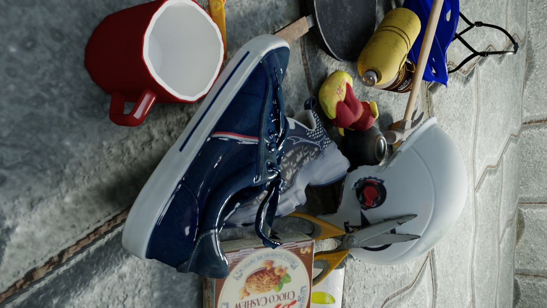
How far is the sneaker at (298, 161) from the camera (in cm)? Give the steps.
Edges: (224, 225), (337, 146)
Real size parallel to the image plane ≈ 18.3 cm
Size in the image = √((337 − 224)² + (225 − 146)²) = 138 px
Focal length ≈ 390 px
Distance from the camera = focal length × real size ÷ size in the image = 390 × 18.3 ÷ 138 = 51.7 cm
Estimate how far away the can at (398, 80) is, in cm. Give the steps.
Edges: (376, 88), (411, 60)
Real size parallel to the image plane ≈ 8.9 cm
Size in the image = √((411 − 376)² + (88 − 60)²) = 45 px
Distance from the camera = focal length × real size ÷ size in the image = 390 × 8.9 ÷ 45 = 77.1 cm
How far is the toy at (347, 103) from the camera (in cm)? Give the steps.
Edges: (324, 80), (369, 128)
Real size parallel to the image plane ≈ 11.2 cm
Size in the image = √((369 − 324)² + (128 − 80)²) = 66 px
Distance from the camera = focal length × real size ÷ size in the image = 390 × 11.2 ÷ 66 = 66.2 cm
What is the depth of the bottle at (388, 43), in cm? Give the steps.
Edges: (413, 11), (365, 85)
Real size parallel to the image plane ≈ 15.1 cm
Size in the image = √((413 − 365)² + (85 − 11)²) = 88 px
Distance from the camera = focal length × real size ÷ size in the image = 390 × 15.1 ÷ 88 = 66.9 cm
